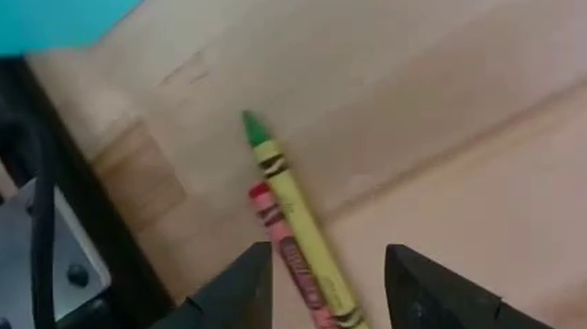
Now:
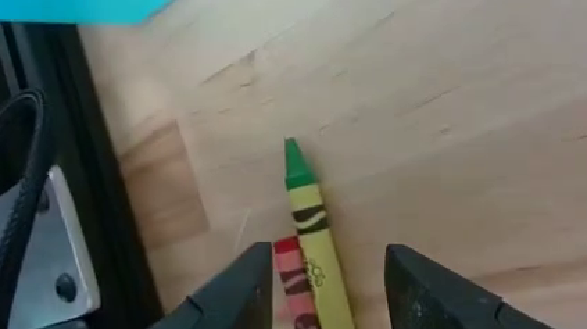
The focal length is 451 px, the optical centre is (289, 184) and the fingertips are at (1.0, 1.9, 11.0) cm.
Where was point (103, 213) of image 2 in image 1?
[93, 208]
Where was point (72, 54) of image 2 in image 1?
[27, 80]
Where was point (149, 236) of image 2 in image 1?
[134, 219]
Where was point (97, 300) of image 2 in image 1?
[109, 278]
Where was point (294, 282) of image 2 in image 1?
[271, 215]
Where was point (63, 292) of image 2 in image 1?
[76, 279]
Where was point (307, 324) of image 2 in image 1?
[287, 243]
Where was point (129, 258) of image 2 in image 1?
[123, 241]
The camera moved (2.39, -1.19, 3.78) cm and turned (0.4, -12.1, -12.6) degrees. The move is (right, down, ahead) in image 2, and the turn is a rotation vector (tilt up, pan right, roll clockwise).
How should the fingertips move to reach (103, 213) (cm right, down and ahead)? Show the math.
Match in image 1: (93, 208)
Lens distortion: small
Corrected for the turn = (93, 208) rotated by (-0.4, 12.1, 12.6) degrees = (197, 179)
Parallax in x = 197 - 103 = 94 px
Pixels from centre = 197 - 289 = -92 px
Depth = (focal length * move right - pixels from centre * move ahead) / parallax = (451 * 2.39 - (-92) * 3.78) / 94 = (1077.89 - (-347.76)) / 94 = 1425.65 / 94 = 15.2 cm
Right of the camera = (x - centre x) * depth / focal length = (103 - 289) * 15.2 / 451 = -6.3 cm
Down from the camera = (y - centre y) * depth / focal length = (213 - 184) * 15.2 / 451 = 1.0 cm
From the fingertips = (right, down, depth) - fingertips = (-6.3, 1.0, 15.2) - (1.0, 1.9, 11.0) = (-7.3, -0.9, 4.2) cm
Between the fingers? no
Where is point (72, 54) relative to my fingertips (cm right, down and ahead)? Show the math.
Match in image 1: (27, 80)
Lens distortion: small
Corrected for the turn = (27, 80) rotated by (-0.4, 12.1, 12.6) degrees = (167, 52)
Parallax in x = 167 - 72 = 95 px
Pixels from centre = 167 - 289 = -122 px
Depth = (focal length * move right - pixels from centre * move ahead) / parallax = (451 * 2.39 - (-122) * 3.78) / 95 = (1077.89 - (-461.16)) / 95 = 1539.05 / 95 = 16.2 cm
Right of the camera = (x - centre x) * depth / focal length = (72 - 289) * 16.2 / 451 = -7.8 cm
Down from the camera = (y - centre y) * depth / focal length = (54 - 184) * 16.2 / 451 = -4.7 cm
From the fingertips = (right, down, depth) - fingertips = (-7.8, -4.7, 16.2) - (1.0, 1.9, 11.0) = (-8.8, -6.6, 5.2) cm
Between the fingers? no
